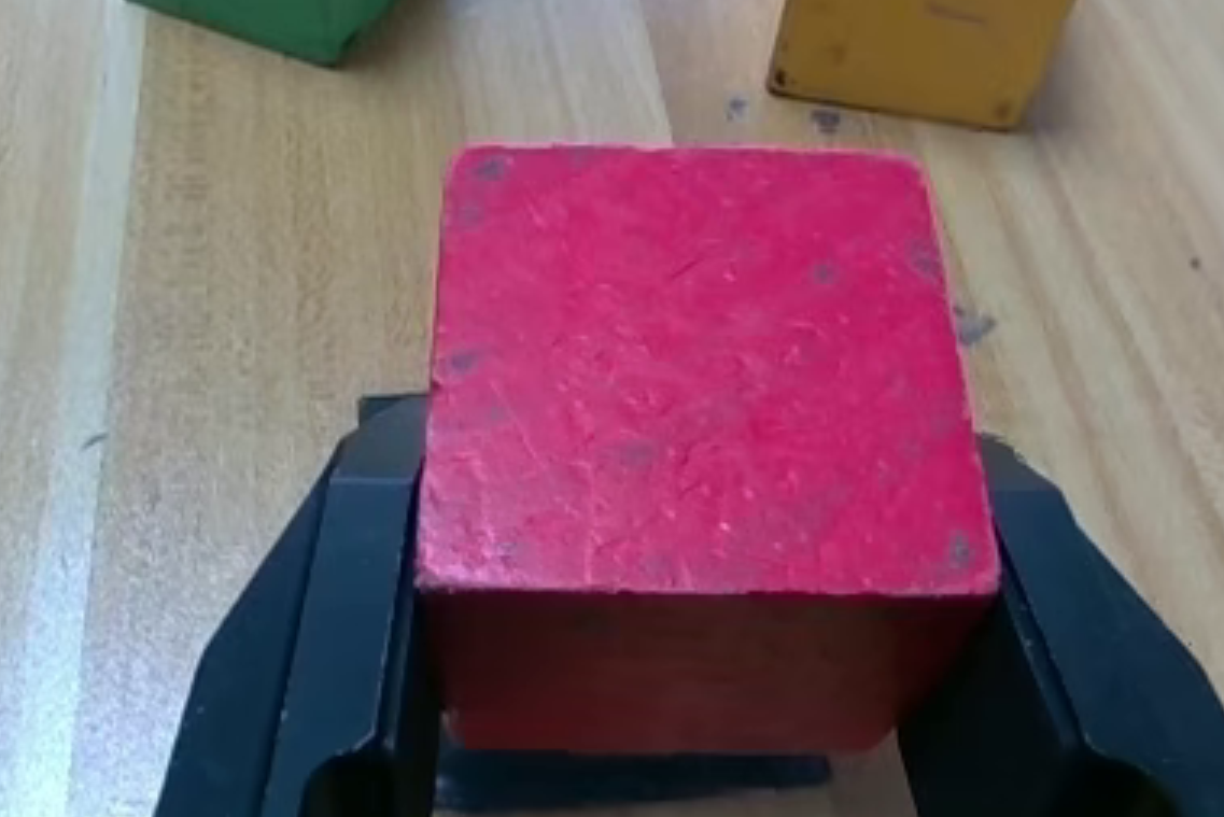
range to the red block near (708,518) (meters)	0.093
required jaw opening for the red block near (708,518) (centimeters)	4.1
